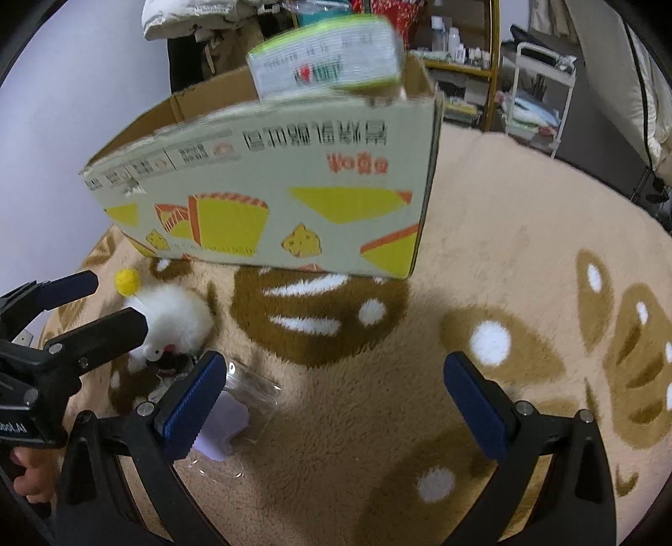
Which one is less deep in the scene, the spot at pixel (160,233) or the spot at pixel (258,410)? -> the spot at pixel (258,410)
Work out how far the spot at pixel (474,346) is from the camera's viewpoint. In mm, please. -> 131 mm
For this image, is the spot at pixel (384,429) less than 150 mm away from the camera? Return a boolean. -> true
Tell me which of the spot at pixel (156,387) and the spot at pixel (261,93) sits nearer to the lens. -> the spot at pixel (261,93)
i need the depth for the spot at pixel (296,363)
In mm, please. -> 143 mm
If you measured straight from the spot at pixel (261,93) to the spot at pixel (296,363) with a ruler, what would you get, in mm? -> 136 mm
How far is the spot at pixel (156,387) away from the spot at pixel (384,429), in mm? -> 155 mm
